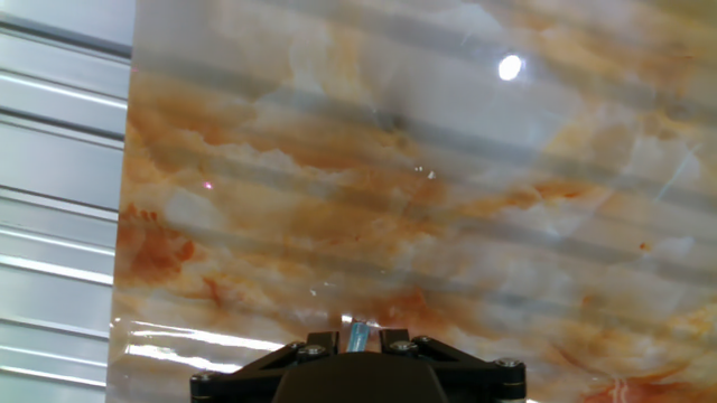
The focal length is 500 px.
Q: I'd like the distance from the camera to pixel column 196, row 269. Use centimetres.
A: 26.3 centimetres.
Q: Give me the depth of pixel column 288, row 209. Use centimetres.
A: 24.8 centimetres.
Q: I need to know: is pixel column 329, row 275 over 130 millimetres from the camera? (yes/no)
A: Yes.
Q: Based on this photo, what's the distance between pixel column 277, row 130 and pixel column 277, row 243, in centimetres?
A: 6.0 centimetres.
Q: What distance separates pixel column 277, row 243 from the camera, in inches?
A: 10.1 inches.
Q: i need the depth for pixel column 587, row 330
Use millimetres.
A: 290 millimetres.
